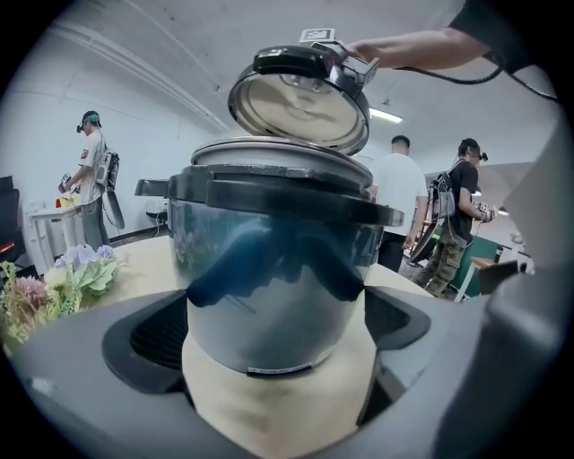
What's the 3D distance the spot at 173,140 to the spot at 206,140?
(A) 0.3 m
(B) 1.2 m
(C) 2.2 m
(D) 0.6 m

(B) 1.2 m

Camera distance of the spot at 166,173?
(A) 3.6 m
(B) 2.3 m

(B) 2.3 m

How far does the spot at 173,140 lie from the point of view of this shot?
(A) 6.8 m
(B) 2.2 m
(C) 3.9 m
(D) 11.9 m

(B) 2.2 m

The spot at 193,146 — depth?
(A) 5.8 m
(B) 11.8 m
(C) 2.8 m

(C) 2.8 m

In this picture, how far from the camera is the spot at 387,127?
(A) 12.3 m
(B) 2.8 m
(C) 5.9 m

(B) 2.8 m

Which one is closer to the lens, the spot at 206,140 or the spot at 162,239, in this image?
(A) the spot at 206,140
(B) the spot at 162,239

(B) the spot at 162,239

Depth reading at the spot at 180,136?
(A) 2.4 m
(B) 1.4 m

(A) 2.4 m

